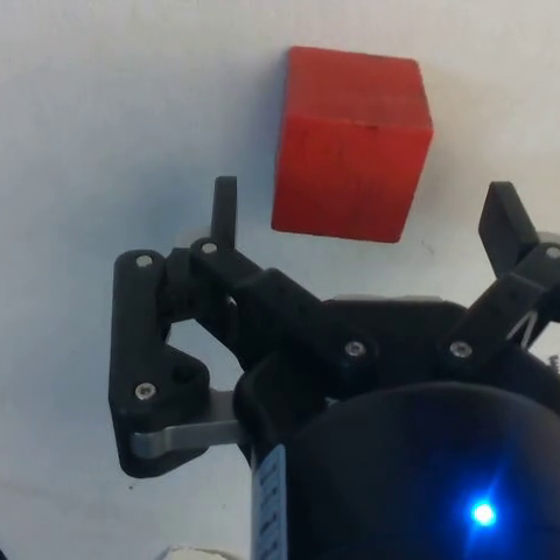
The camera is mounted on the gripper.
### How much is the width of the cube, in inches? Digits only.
1.9

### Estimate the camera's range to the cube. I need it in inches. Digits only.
9.3

